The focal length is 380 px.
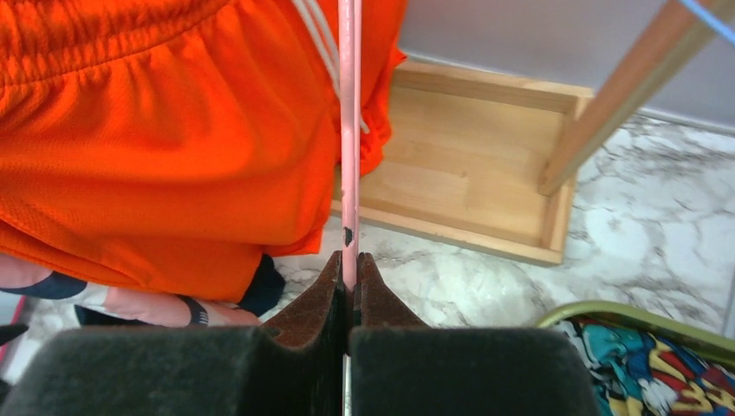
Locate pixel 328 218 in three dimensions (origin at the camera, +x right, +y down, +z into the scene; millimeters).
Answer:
(-62, 12, 561)

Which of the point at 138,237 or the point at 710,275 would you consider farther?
the point at 710,275

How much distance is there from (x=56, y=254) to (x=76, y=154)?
5.3 centimetres

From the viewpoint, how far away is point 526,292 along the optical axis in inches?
19.44

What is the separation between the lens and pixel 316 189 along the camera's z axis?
0.46 meters

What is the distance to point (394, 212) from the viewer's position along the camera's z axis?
54.3cm

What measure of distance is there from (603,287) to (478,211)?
184 mm

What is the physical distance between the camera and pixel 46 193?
17.1cm

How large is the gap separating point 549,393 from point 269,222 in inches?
14.65

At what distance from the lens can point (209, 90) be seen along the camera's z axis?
0.758 feet

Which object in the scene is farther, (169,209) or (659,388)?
(659,388)

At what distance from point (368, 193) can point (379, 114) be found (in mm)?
115

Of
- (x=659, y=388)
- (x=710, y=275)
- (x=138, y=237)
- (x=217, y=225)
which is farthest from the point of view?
(x=710, y=275)

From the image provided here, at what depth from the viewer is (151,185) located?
22.3 cm

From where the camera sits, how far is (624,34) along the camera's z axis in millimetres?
415

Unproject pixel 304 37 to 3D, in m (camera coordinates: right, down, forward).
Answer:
(-0.051, -0.136, 0.294)

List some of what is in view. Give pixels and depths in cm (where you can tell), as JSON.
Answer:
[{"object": "red-orange shorts", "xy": [156, 130], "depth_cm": 21.1}, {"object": "pink hanger rod", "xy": [348, 130]}]

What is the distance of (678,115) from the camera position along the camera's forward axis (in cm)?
50.7
